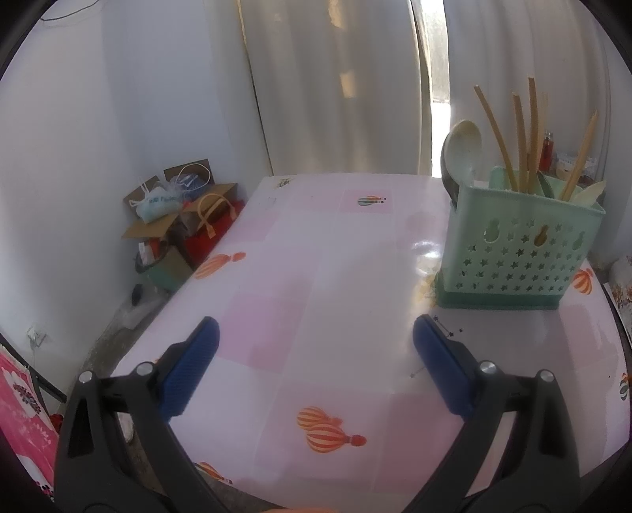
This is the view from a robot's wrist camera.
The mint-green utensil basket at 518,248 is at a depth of 166mm.
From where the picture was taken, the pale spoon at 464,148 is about 171mm away.
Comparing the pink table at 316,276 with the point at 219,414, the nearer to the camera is the point at 219,414.
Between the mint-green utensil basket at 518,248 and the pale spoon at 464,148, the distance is 104mm.
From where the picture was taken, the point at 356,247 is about 340mm away.
